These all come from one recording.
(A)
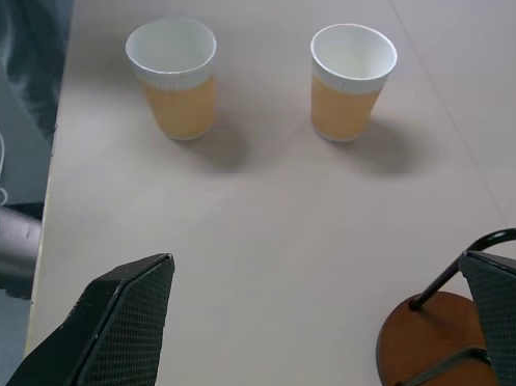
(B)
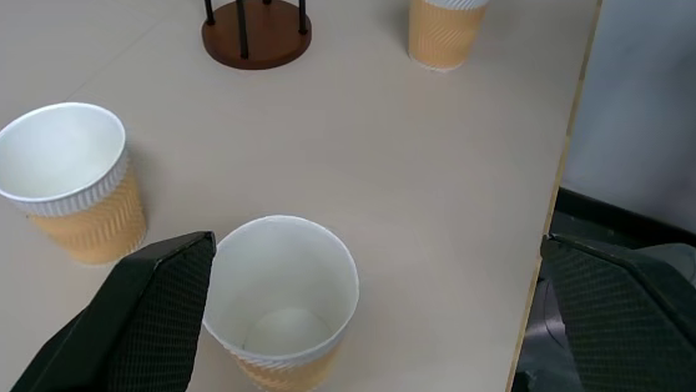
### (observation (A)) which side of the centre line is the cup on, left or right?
left

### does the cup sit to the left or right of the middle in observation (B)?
left

